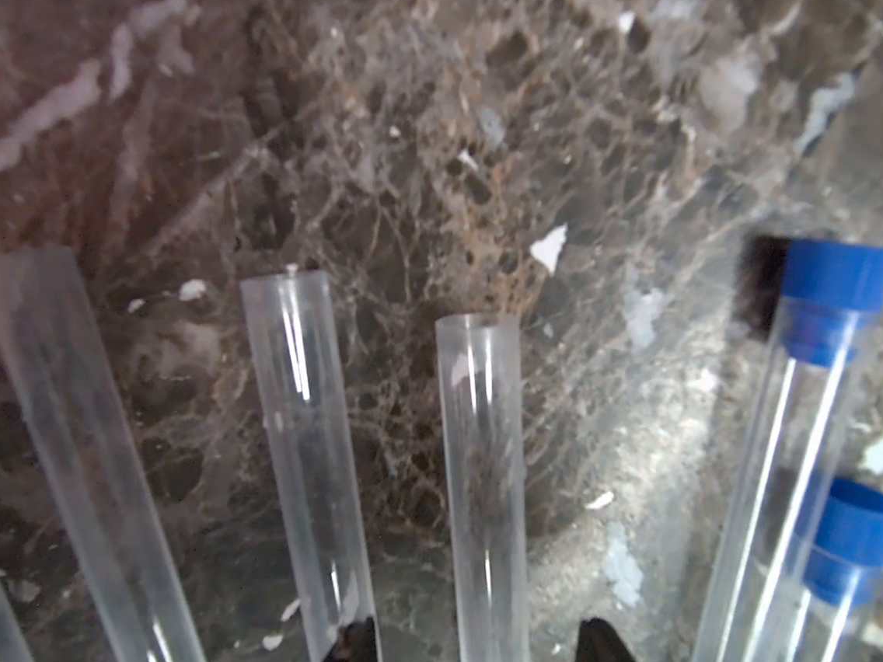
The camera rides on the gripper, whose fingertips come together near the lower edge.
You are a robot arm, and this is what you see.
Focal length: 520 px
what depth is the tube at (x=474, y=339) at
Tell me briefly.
4.1 inches, roughly.
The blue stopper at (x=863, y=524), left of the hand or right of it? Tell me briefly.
Right, I think.
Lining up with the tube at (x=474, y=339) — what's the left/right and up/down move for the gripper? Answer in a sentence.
Move 0.0 inches to the right and 1.7 inches up to align with the tube at (x=474, y=339).
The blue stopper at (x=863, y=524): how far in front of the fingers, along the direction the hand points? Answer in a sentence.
It's 0.3 inches.
